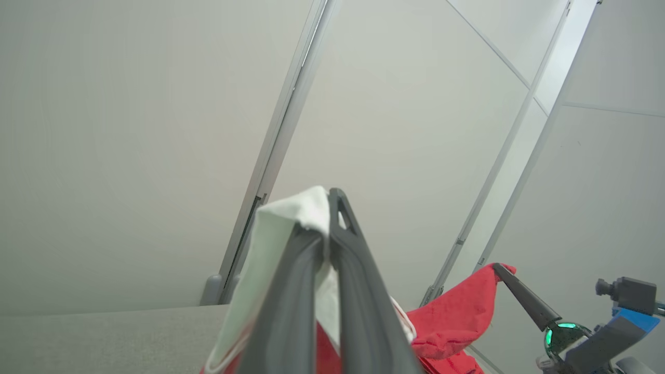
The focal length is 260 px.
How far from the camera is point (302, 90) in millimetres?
668

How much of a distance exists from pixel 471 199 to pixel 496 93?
1.609 feet

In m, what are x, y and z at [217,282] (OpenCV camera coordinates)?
(-0.331, 0.303, 0.717)

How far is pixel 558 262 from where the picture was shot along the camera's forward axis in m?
0.958

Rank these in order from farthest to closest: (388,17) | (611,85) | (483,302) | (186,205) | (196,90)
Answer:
(611,85)
(388,17)
(186,205)
(196,90)
(483,302)

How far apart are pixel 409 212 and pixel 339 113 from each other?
20.79 inches

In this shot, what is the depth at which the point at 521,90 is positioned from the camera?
1117 mm

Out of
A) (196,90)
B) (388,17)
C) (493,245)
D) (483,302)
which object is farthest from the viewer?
(493,245)

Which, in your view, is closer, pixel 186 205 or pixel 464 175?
pixel 186 205

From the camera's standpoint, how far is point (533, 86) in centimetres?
110.2

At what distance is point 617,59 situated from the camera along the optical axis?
898 mm

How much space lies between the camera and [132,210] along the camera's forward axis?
557mm

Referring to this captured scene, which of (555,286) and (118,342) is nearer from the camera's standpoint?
(118,342)

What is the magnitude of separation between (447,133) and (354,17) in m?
0.556

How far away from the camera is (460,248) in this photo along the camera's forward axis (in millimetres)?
1266

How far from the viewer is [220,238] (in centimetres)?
68.9

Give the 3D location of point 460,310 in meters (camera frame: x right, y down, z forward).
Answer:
(0.156, 0.166, 0.310)

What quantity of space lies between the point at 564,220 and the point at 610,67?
0.603 m

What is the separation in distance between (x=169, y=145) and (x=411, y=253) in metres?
0.997

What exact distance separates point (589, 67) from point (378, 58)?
0.902 m

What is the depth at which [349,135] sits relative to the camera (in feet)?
2.557

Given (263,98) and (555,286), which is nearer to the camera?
(263,98)

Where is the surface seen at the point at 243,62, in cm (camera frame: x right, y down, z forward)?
(-20.6, -26.2, 57.9)
